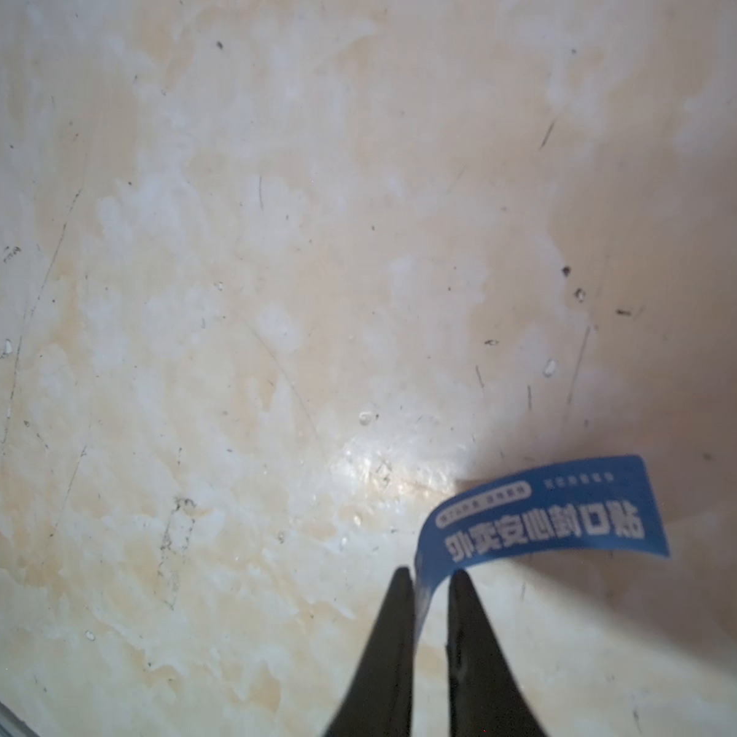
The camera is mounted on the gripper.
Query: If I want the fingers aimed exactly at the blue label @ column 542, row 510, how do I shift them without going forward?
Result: About 2.9 centimeters right and 1.2 centimeters up.
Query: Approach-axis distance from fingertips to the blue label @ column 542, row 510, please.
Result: About 1.3 centimeters, forward only.
